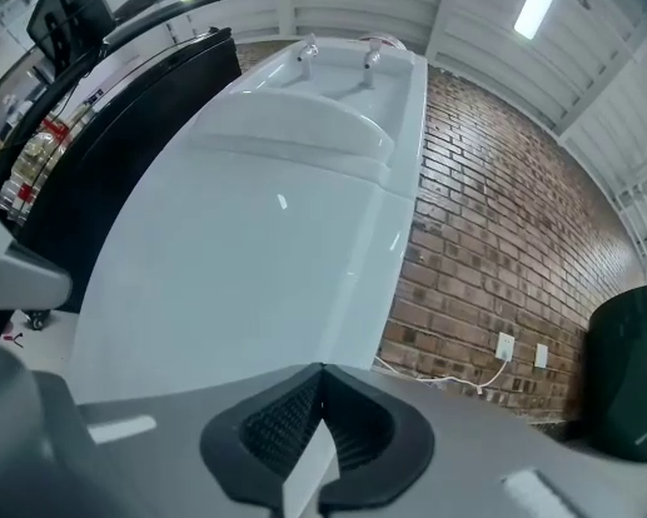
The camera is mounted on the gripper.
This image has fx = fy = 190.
the spot at pixel (484, 343) to the spot at pixel (245, 250) depth separation: 33.6 cm
estimated depth of the spot at pixel (418, 118): 17.8 cm
distance from camera to the spot at pixel (481, 302): 50.6 cm
the spot at pixel (212, 198) depth: 14.2 cm
lens-to-spot at pixel (278, 193) distance: 13.9 cm
camera depth of the spot at pixel (367, 257): 12.4 cm
the spot at pixel (367, 257) / the spot at pixel (245, 250) distance: 8.4 cm
